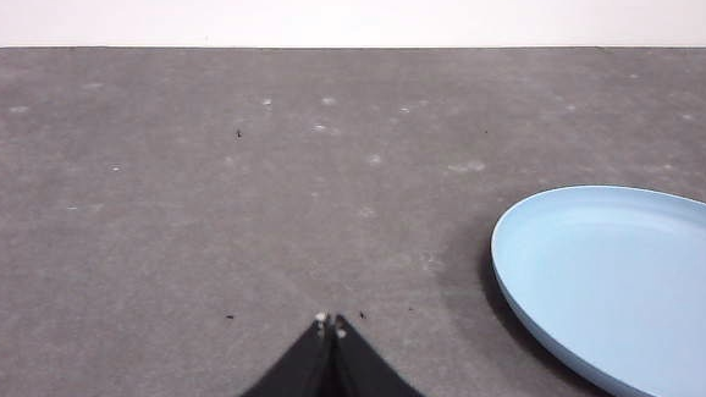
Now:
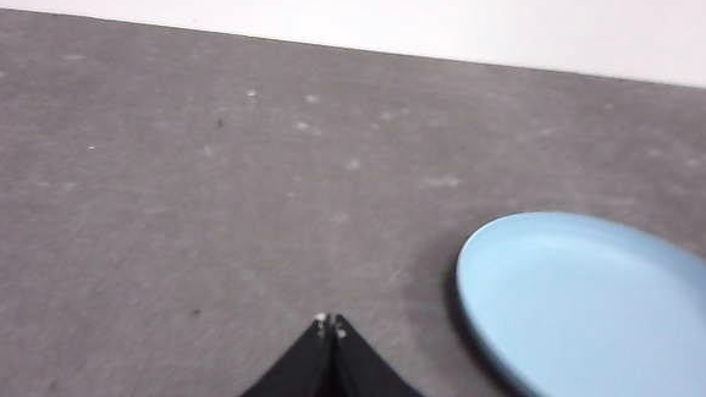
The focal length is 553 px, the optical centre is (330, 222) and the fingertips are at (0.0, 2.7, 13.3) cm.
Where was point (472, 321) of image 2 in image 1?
[511, 302]
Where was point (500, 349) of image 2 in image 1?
[541, 328]
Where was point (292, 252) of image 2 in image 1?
[321, 250]
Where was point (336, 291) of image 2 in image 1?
[368, 284]
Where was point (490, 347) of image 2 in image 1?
[532, 326]
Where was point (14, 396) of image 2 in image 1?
out of view
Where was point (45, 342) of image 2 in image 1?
[84, 358]
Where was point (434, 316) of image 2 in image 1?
[472, 301]
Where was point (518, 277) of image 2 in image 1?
[555, 254]
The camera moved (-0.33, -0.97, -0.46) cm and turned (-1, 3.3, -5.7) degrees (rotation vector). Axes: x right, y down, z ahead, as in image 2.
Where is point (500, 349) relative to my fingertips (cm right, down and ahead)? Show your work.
In image 1: (541, 328)
Lens distortion: small, but the point shifts too little to triangulate reliably
Estimated depth ≈ 29.1 cm
Right of the camera = (x - centre x) · depth / focal length = (500 - 330) · 29.1 / 553 = 8.9 cm
Down from the camera = (y - centre y) · depth / focal length = (349 - 222) · 29.1 / 553 = 6.7 cm
Offset = (right, down, depth) - fingertips = (8.9, 6.7, 29.1) - (0.0, 2.7, 13.3) = (8.9, 4.0, 15.8) cm
Between the fingers? no
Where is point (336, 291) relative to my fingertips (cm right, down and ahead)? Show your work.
In image 1: (368, 284)
Lens distortion: small
With the camera's turn undone = (368, 284) rotated by (1, -3.3, 5.7) degrees = (330, 276)
Disparity in y = 276 - 291 = -15 px
Pixels from centre = 276 - 222 = 54 px
Depth = (focal length · move down - pixels from centre · move ahead) / disparity = (553 · (-0.97) - 54 · (-0.46)) / (-15) = (-536.41 - (-24.84)) / (-15) = -511.57 / (-15) = 34.1 cm
Right of the camera = (x - centre x) · depth / focal length = (336 - 330) · 34.1 / 553 = 0.4 cm
Down from the camera = (y - centre y) · depth / focal length = (291 - 222) · 34.1 / 553 = 4.3 cm
Offset = (right, down, depth) - fingertips = (0.4, 4.3, 34.1) - (0.0, 2.7, 13.3) = (0.4, 1.6, 20.8) cm
Between the fingers? no
